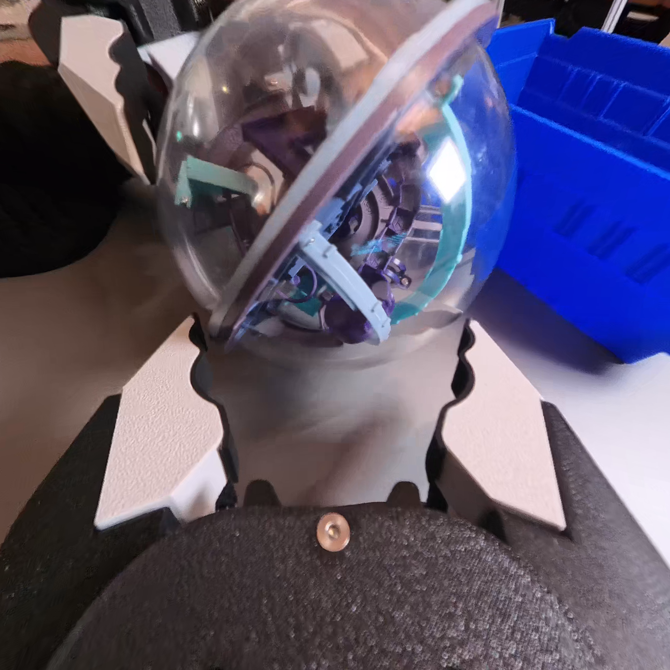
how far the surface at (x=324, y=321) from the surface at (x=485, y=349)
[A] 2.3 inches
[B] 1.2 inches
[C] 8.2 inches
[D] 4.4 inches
A
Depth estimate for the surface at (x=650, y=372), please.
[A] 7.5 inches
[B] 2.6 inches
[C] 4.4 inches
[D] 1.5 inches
A
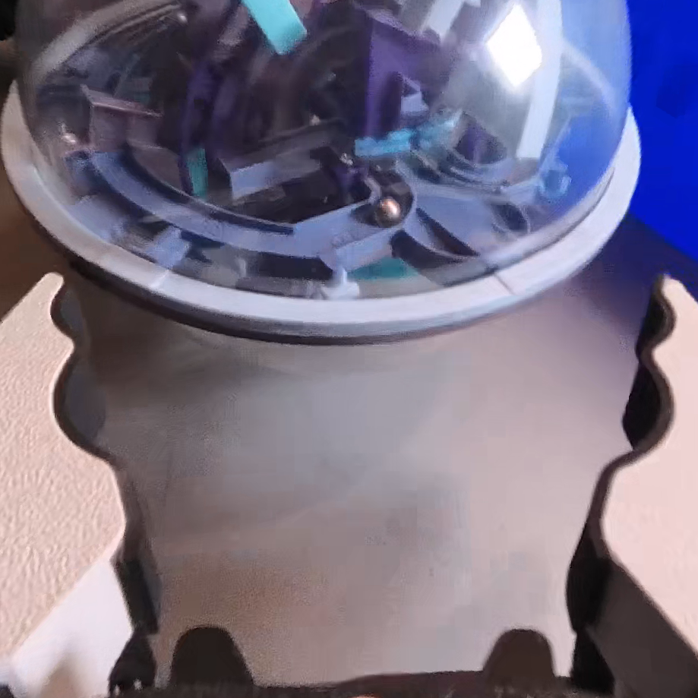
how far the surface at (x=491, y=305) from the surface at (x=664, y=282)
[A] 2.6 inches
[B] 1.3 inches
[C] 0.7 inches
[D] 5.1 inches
B
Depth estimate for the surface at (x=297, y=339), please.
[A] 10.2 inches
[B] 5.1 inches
B
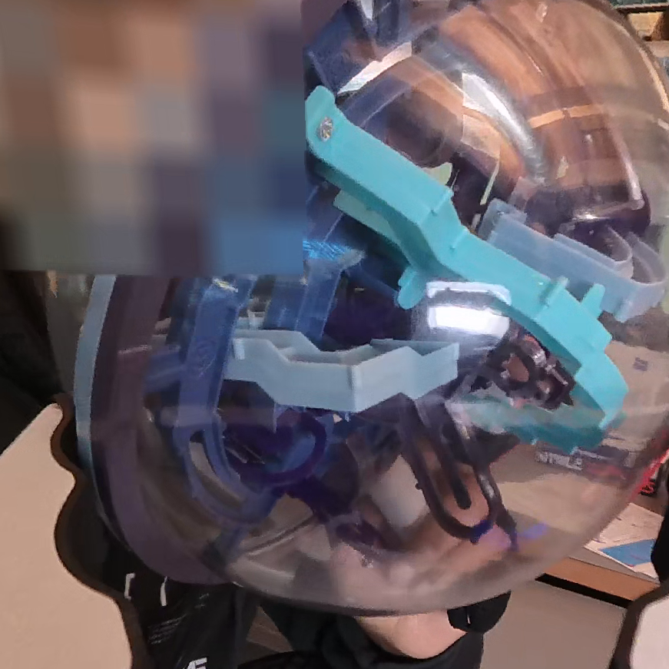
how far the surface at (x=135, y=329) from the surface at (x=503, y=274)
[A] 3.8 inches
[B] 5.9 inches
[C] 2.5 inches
C
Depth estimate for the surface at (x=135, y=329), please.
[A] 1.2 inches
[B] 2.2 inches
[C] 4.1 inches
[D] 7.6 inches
C
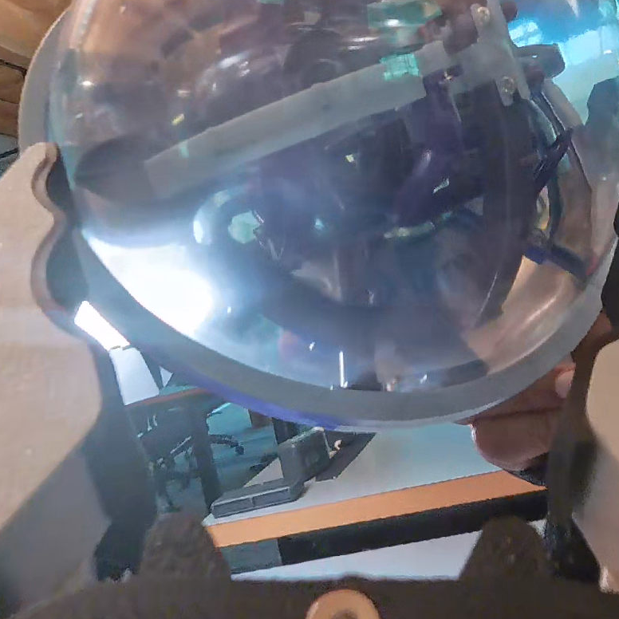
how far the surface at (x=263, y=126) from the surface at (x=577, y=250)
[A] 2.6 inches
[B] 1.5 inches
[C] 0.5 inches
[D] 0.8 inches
A
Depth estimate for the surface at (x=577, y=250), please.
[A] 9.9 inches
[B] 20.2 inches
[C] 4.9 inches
C
